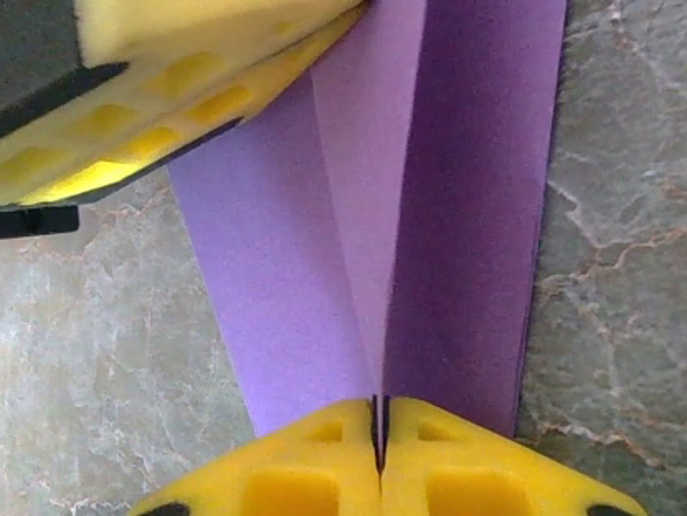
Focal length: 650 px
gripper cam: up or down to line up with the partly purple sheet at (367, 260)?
Up
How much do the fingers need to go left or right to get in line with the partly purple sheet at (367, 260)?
Left: 0.003 metres
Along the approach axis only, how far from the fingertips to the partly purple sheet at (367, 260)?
0.017 metres
